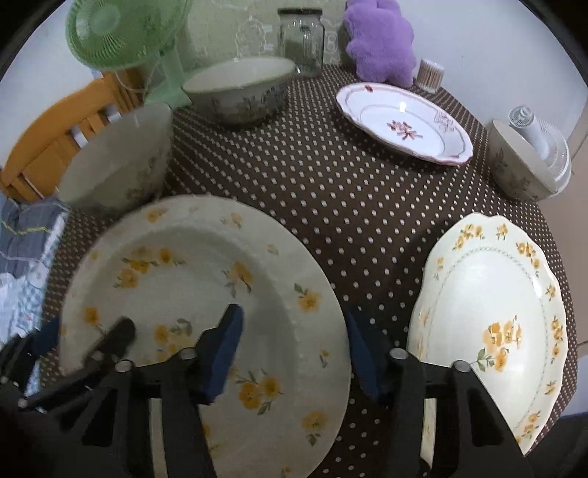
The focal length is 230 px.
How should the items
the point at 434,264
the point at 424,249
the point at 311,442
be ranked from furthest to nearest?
the point at 424,249
the point at 434,264
the point at 311,442

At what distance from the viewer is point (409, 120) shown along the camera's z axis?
235mm

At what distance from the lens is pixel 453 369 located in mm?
60

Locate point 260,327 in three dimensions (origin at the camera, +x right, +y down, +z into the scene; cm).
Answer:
(-1.7, 4.2, 11.9)

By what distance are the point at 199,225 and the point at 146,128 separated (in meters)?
0.13

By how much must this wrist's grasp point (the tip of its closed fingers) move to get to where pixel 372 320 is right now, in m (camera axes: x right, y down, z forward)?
(0.051, 0.008, 0.006)

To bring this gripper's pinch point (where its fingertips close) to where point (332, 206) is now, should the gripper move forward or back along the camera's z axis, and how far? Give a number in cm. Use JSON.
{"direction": "forward", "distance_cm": 4.6}

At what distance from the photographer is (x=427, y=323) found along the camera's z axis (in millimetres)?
94

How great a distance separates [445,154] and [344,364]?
0.795 ft

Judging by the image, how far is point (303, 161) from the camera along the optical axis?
201mm

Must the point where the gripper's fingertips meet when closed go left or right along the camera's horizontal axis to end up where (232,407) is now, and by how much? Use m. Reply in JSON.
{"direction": "left", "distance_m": 0.035}

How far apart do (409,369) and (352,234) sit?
0.11 m

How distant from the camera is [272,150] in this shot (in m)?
0.21

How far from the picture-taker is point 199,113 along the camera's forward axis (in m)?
0.26

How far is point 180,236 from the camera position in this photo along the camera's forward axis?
0.13 metres

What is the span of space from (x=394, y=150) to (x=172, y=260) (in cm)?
23.7

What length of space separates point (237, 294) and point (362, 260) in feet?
0.29

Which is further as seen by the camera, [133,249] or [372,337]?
[133,249]

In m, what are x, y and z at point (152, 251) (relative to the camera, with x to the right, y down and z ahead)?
(-0.095, 0.000, 0.133)

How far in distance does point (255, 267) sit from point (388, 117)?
25.7cm

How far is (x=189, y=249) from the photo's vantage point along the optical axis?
0.14 metres

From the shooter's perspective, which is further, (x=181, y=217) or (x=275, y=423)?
(x=181, y=217)

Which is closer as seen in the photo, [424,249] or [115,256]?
[115,256]

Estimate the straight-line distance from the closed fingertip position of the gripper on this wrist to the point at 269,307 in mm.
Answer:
20

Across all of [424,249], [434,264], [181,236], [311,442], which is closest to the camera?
[311,442]

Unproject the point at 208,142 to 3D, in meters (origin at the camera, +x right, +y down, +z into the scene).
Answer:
(-0.094, -0.122, 0.222)

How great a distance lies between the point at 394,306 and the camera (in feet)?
0.45
